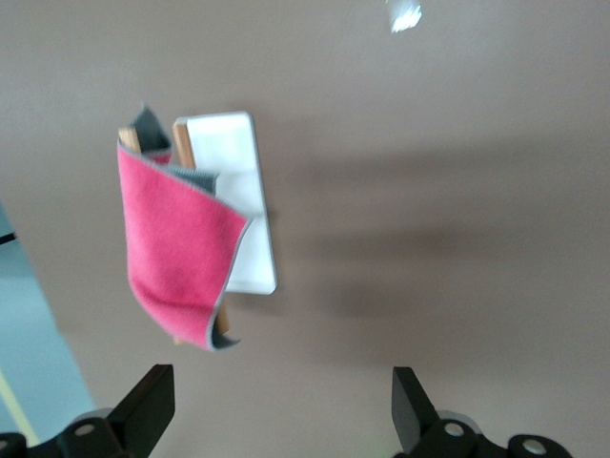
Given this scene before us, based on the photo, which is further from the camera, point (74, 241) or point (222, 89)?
point (74, 241)

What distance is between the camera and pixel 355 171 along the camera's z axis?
16.84 inches

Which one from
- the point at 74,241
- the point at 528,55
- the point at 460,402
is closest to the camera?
the point at 528,55

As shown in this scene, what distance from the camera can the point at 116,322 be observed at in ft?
2.13

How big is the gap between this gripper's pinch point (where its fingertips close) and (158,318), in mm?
273

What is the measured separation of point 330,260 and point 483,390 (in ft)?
0.87

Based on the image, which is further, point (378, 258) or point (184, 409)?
point (184, 409)

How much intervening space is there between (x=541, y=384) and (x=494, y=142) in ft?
1.01

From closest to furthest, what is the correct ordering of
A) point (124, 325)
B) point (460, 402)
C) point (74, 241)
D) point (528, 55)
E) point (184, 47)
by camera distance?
point (528, 55) → point (184, 47) → point (460, 402) → point (74, 241) → point (124, 325)

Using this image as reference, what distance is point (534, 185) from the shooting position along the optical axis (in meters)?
0.38

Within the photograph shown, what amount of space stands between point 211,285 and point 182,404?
400 mm

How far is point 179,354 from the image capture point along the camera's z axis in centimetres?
63.0

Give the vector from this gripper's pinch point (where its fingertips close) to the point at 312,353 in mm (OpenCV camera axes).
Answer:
(16, 115, 380)

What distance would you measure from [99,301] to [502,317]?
2.071 feet

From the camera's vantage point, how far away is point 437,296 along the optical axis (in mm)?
454

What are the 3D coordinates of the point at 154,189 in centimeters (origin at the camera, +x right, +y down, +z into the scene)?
(-14.9, -4.3, 35.8)

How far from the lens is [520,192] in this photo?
0.39 metres

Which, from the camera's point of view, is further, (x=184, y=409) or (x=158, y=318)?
(x=184, y=409)

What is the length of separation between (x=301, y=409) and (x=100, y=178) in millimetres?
472

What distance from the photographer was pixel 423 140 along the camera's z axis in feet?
1.29

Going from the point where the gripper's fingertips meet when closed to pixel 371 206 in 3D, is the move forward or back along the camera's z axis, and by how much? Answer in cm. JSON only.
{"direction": "forward", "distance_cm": 27.4}

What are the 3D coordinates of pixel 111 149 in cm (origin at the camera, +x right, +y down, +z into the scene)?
(-27.9, -11.8, 51.9)

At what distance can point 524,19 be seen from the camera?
0.33 metres

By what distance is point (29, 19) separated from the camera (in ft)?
1.58

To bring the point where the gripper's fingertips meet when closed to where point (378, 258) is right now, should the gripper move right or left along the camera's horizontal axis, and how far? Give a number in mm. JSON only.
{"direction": "right", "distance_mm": 98}

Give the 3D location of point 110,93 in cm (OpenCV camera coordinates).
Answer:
(-26.3, -18.5, 48.7)

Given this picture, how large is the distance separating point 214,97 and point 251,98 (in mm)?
48
